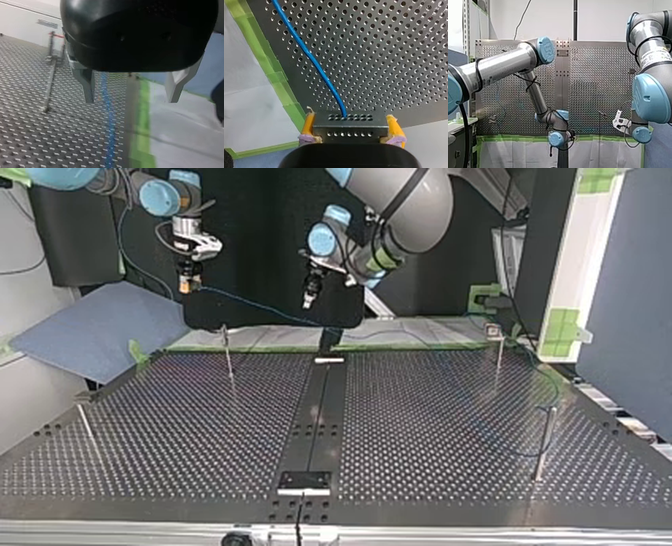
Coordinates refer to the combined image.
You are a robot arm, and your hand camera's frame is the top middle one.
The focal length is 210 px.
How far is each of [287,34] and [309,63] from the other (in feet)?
0.237

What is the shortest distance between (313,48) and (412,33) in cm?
19.2

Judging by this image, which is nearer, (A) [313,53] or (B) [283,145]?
(A) [313,53]

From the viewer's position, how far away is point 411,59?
0.418 m

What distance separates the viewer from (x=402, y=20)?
0.377 metres

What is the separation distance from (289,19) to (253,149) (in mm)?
430

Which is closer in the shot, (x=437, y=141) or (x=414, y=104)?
(x=414, y=104)

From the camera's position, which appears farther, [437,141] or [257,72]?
[437,141]

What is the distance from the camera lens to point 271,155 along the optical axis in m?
0.721

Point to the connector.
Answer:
(350, 124)

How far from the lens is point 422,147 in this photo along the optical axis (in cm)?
57.7

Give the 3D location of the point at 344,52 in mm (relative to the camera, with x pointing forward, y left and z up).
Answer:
(424, -18, 64)

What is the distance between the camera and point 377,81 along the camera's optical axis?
45.5cm

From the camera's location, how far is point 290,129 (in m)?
0.572

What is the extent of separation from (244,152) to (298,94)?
0.309m

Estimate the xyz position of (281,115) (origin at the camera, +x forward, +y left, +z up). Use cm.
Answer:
(54.5, 14.0, -8.1)

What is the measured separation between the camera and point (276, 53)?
1.451 feet

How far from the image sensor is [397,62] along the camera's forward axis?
16.74 inches
